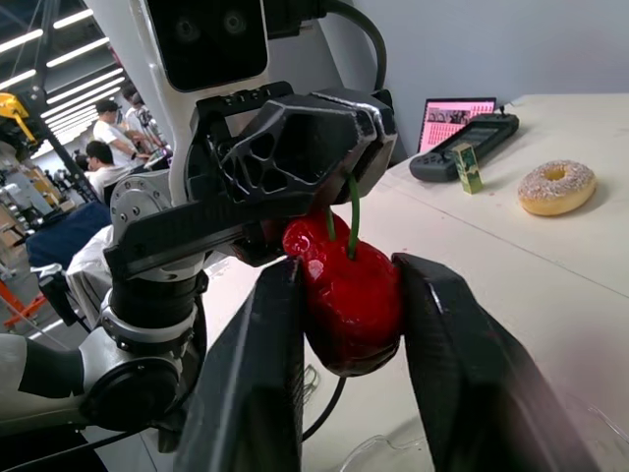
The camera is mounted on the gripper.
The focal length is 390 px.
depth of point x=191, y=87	14.2 cm
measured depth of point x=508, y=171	56.6 cm
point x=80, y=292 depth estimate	97.4 cm
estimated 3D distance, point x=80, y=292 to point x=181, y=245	103.1 cm
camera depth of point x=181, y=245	12.0 cm
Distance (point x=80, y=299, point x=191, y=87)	103.3 cm
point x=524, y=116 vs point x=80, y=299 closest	Point x=524, y=116
